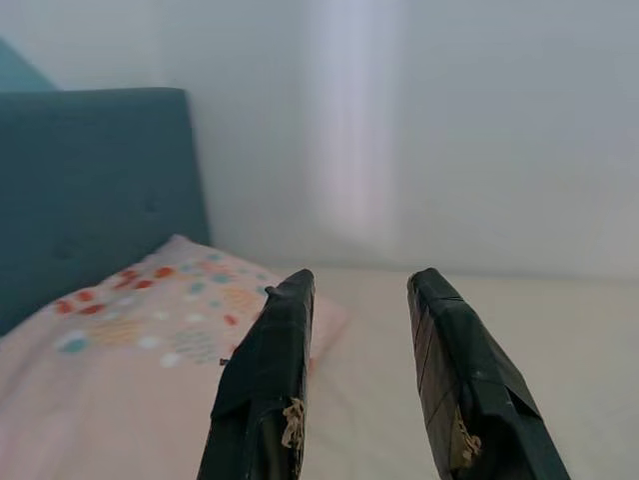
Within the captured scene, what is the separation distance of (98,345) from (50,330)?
0.069 m

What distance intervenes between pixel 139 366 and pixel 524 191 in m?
0.777

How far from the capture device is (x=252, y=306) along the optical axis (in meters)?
0.605

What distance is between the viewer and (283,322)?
3.02 inches

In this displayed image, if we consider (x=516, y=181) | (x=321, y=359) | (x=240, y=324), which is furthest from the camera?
(x=516, y=181)

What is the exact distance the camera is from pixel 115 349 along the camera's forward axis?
18.05 inches

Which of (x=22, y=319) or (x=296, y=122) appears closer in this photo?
(x=22, y=319)

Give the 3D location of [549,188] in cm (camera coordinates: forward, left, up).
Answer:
(83.4, -47.4, 9.5)

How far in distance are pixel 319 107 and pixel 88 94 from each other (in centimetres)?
43.1

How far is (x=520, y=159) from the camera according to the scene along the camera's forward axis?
2.717 feet

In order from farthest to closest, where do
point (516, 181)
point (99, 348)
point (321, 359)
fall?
point (516, 181), point (321, 359), point (99, 348)

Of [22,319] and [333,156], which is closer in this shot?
[22,319]

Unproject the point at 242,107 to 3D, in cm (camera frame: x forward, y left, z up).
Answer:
(89.0, 16.8, 27.8)

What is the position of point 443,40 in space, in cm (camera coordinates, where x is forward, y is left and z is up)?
(79.0, -24.3, 37.8)

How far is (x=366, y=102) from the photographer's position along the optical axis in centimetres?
84.9

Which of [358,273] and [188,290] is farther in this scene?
[358,273]

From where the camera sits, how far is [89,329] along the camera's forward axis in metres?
0.481

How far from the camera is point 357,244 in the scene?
0.958m

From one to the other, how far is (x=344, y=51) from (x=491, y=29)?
282mm

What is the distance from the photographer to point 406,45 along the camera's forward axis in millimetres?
803

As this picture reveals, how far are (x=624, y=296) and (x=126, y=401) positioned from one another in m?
0.910

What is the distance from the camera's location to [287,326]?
0.076 meters

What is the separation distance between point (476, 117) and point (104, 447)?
0.807m
